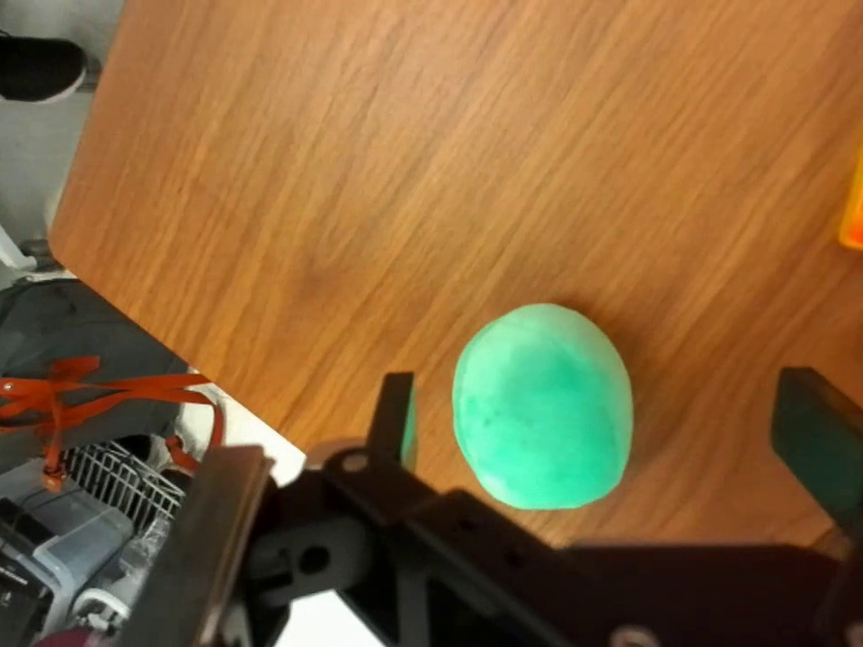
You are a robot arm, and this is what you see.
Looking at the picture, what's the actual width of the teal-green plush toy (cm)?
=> About 6.0 centimeters across.
